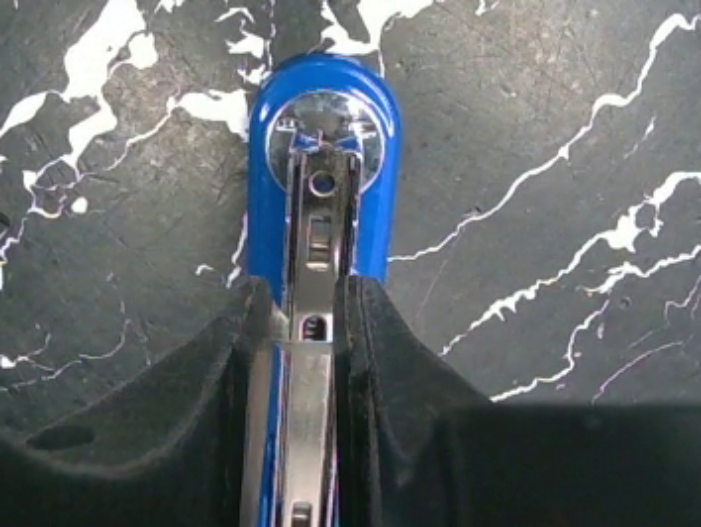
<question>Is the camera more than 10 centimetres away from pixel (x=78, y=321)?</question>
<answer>Yes</answer>
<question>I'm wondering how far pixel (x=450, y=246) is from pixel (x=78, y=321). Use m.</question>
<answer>0.102 metres</answer>
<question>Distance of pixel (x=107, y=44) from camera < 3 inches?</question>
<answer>No</answer>
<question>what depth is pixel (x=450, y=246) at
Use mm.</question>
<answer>207 millimetres</answer>
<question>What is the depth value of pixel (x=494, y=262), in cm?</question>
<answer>20.9 centimetres</answer>
